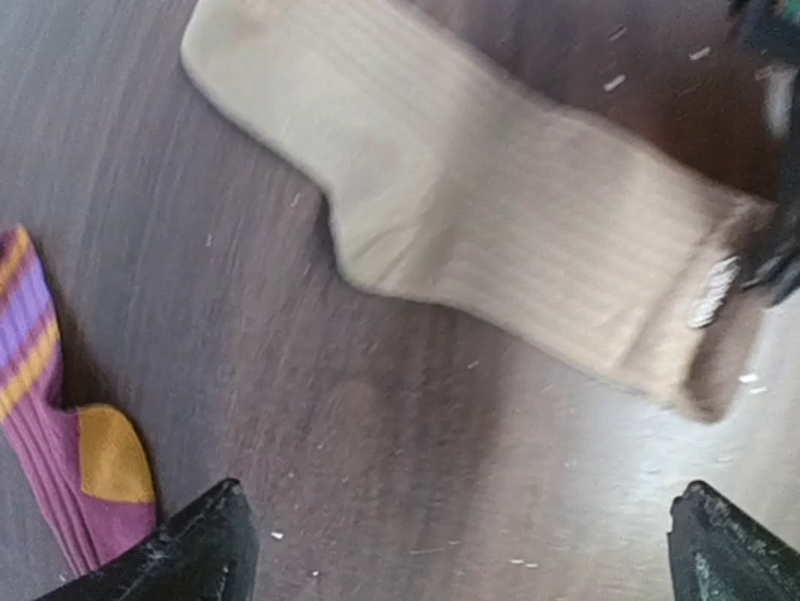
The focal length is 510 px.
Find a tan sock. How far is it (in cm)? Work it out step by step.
Location: (475, 194)
Edge pixels: (408, 298), (531, 90)
Size in the image = √((531 − 408)² + (298 − 90)²) = 242 px
Real size ≈ 8.9 cm
Distance from the camera = focal length × real size ÷ size in the image = 510 × 8.9 ÷ 242 = 18.8 cm
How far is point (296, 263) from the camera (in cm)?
18.0
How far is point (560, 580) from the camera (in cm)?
16.4
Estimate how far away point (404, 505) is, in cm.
17.0
